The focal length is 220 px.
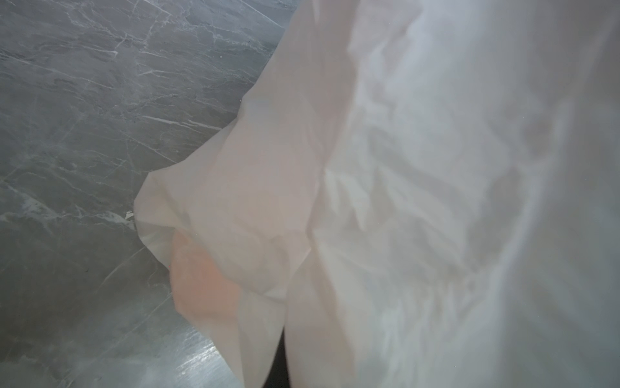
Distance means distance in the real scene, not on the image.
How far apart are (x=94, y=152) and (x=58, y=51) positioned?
9.7 centimetres

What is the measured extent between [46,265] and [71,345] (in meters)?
0.065

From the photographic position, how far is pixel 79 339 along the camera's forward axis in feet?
0.590

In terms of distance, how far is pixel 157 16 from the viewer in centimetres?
23.6

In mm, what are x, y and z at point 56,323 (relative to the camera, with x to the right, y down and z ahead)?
(-201, 102, 177)

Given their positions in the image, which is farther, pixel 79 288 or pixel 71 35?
pixel 71 35

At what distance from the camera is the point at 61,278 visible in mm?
182

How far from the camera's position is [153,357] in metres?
0.193

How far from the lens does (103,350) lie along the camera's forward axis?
0.183m

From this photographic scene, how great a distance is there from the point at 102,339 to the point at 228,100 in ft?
0.781

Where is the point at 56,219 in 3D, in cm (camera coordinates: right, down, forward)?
(-21.2, 2.4, 18.6)

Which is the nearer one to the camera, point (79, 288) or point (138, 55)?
point (79, 288)

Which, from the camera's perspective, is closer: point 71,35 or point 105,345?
point 105,345

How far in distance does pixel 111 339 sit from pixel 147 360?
34 mm

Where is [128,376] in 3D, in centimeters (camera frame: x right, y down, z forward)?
(-14.9, 14.9, 18.6)

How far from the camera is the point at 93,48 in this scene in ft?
0.699

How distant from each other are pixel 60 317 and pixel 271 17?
35.7 cm

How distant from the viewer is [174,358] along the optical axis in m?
0.197

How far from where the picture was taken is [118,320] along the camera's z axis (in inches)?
7.44

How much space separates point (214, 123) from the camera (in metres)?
0.237

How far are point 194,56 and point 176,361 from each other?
28.7 centimetres
